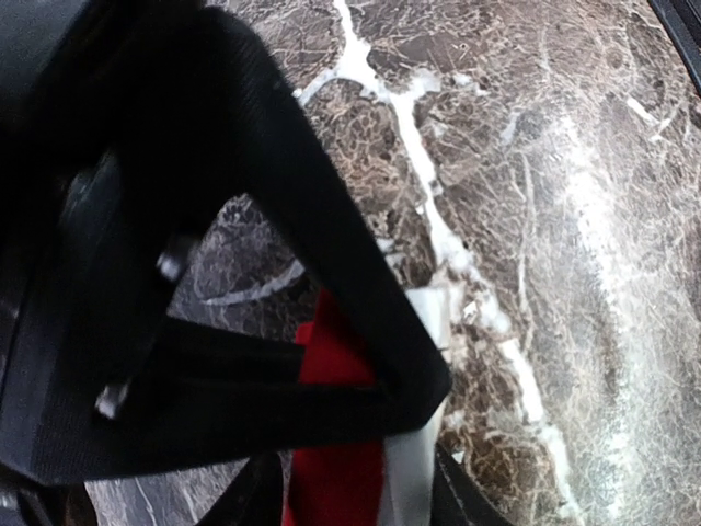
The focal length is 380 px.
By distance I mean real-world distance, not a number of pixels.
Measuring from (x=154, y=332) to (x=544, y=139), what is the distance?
4.11 inches

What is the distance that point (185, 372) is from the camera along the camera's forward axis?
6.2 cm

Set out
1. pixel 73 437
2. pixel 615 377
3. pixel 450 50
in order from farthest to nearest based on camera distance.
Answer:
pixel 450 50
pixel 615 377
pixel 73 437

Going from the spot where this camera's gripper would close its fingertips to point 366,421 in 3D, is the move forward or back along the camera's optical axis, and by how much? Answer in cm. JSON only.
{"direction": "back", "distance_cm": 2.4}

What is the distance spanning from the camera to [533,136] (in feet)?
0.306

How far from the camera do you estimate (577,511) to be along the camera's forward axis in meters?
0.077

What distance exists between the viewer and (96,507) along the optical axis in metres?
0.153

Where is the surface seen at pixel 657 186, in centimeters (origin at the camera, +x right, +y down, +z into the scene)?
(8.9, -2.2, 7.8)

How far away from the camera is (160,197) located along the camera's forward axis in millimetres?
34

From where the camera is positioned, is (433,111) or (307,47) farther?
(307,47)

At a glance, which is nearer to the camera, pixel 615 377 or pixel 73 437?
pixel 73 437

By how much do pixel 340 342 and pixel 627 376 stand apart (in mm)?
79

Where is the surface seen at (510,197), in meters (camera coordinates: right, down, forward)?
(0.046, -0.018, 0.095)

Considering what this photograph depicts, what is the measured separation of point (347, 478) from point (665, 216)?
10.8cm

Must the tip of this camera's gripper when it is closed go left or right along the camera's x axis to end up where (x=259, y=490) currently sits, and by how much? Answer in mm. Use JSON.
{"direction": "left", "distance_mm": 20}

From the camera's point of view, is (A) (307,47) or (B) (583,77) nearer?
(B) (583,77)

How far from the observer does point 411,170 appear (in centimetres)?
10.6

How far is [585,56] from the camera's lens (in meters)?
0.088

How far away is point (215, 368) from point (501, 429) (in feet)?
0.247

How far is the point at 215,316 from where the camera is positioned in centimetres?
12.7

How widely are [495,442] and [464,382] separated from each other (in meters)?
0.020

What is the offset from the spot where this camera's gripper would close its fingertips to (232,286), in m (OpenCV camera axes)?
(-0.040, -0.047, 0.033)

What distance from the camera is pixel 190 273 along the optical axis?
0.134 m

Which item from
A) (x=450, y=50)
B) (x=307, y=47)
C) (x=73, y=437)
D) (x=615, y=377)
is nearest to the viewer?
(x=73, y=437)

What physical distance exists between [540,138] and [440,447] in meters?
0.089

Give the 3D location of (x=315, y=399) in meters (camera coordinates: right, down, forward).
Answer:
(-0.004, 0.024, 0.063)

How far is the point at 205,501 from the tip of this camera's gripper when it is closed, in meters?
0.076
